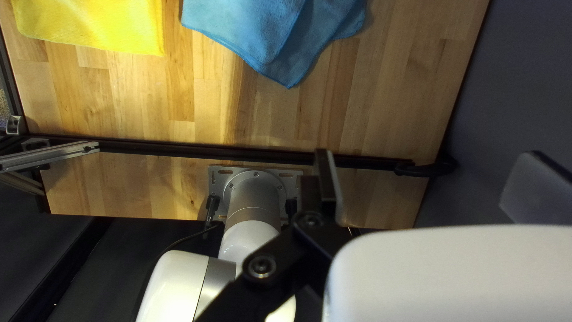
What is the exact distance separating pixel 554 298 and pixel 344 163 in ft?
1.82

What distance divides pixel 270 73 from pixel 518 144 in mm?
382

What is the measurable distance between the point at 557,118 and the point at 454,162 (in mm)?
201

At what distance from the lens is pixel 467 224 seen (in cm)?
53.3

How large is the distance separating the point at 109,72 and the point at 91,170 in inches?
7.56

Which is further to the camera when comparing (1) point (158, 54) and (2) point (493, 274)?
(1) point (158, 54)

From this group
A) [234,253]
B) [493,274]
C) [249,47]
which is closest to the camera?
[493,274]

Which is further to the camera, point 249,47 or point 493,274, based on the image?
point 249,47

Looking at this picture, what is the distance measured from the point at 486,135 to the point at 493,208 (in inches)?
4.56

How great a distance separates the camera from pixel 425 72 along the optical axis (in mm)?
563

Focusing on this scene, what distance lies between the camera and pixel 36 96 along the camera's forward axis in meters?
0.53

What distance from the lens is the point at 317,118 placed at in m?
0.58

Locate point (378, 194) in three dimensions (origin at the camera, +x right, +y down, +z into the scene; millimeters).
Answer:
(194, 62, 661)

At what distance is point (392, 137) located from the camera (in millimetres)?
612

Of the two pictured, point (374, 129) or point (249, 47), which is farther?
point (374, 129)

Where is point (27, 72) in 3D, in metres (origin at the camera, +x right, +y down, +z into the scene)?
(-0.423, -0.151, 0.514)

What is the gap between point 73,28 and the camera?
0.49 metres

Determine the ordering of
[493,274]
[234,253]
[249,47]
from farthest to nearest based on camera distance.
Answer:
[249,47] > [234,253] > [493,274]

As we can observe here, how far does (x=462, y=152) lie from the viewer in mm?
561

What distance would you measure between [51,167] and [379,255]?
26.93 inches

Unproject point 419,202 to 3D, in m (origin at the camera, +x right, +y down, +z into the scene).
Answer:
(0.287, 0.081, 0.678)

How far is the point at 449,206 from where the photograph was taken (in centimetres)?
58.6

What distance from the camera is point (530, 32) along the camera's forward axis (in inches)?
17.05
